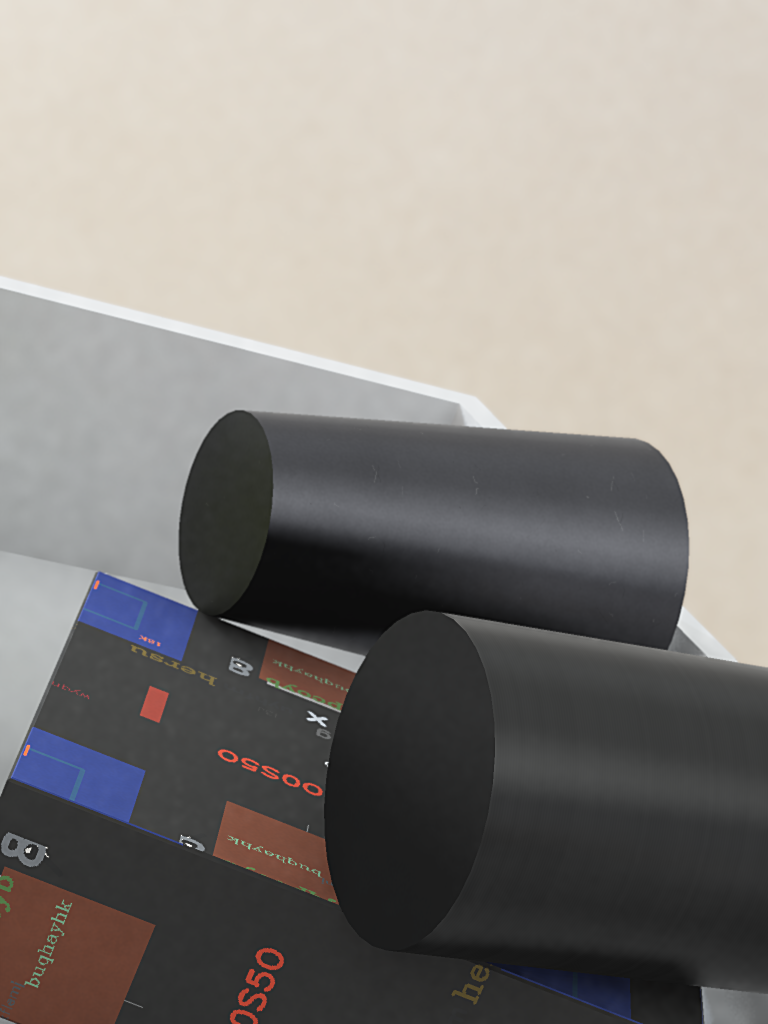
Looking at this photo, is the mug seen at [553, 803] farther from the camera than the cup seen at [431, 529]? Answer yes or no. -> No
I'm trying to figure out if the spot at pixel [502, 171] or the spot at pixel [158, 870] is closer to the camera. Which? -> spot at pixel [158, 870]
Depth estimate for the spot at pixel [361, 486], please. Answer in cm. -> 81.0
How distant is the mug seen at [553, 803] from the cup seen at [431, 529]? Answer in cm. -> 16.1
